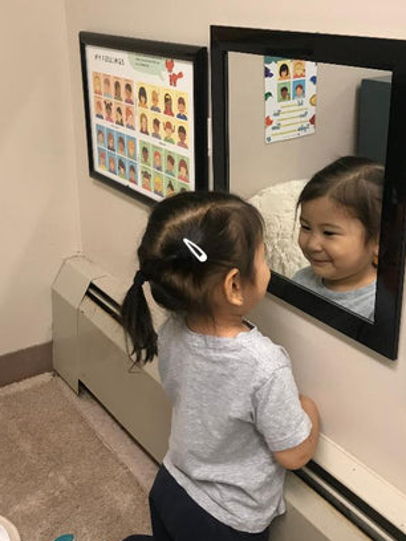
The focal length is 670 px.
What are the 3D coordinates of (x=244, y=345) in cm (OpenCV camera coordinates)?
(7, 13, 117)

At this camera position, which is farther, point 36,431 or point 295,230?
point 36,431

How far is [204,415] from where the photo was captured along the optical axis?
4.07 ft

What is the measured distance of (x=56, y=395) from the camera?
2.13 m

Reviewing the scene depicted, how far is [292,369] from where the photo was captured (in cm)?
137

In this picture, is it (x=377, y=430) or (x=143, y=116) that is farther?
(x=143, y=116)

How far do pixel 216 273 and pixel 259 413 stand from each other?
258mm

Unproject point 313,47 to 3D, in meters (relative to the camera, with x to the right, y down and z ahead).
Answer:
(0.18, -0.37, 1.08)

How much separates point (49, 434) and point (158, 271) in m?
0.99

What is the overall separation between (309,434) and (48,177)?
1.21m

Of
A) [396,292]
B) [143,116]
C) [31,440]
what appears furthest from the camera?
[31,440]

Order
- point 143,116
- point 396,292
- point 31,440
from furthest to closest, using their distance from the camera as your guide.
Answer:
point 31,440 → point 143,116 → point 396,292

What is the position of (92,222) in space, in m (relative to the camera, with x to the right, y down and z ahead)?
(-0.34, -0.15, 2.08)

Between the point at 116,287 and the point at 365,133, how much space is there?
3.61 feet

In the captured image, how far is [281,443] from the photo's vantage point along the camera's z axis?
3.91 ft

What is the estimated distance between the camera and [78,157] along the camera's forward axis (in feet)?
6.78

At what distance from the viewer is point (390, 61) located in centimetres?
95

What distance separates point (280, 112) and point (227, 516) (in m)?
0.75

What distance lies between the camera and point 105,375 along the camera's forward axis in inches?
76.2

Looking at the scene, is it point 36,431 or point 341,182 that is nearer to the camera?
point 341,182

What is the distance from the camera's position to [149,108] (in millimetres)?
1605

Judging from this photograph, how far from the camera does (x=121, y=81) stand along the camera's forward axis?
1.68 m

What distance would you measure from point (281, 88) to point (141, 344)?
550 mm
